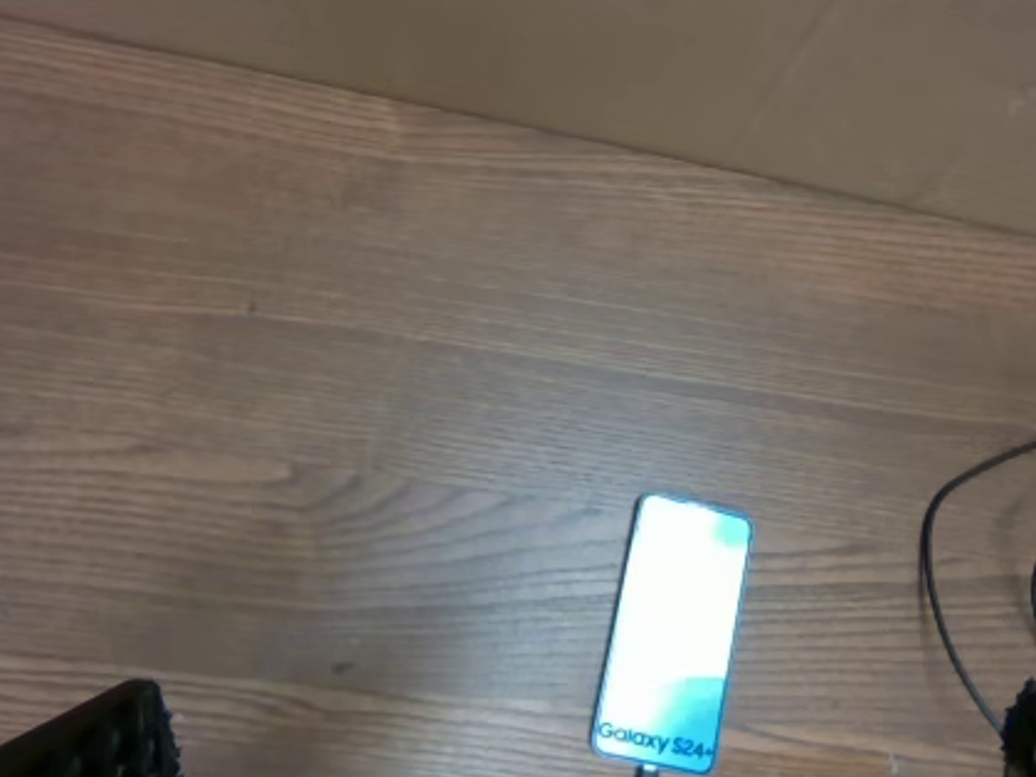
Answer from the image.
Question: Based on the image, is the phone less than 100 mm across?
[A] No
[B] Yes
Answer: B

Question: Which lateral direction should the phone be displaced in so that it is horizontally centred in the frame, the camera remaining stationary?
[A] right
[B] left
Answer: B

